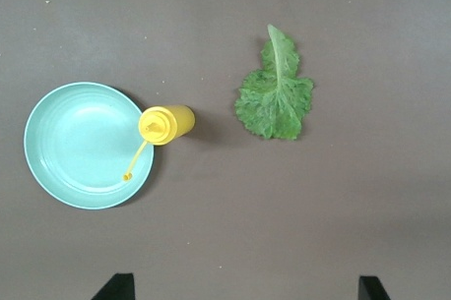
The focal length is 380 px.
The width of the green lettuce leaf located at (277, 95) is 10.5 cm.
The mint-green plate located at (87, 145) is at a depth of 60.4 cm.
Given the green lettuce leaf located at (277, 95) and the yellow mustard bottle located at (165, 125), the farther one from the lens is the green lettuce leaf.
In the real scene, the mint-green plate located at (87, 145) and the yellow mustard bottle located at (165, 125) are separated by 22.7 cm, point to point.
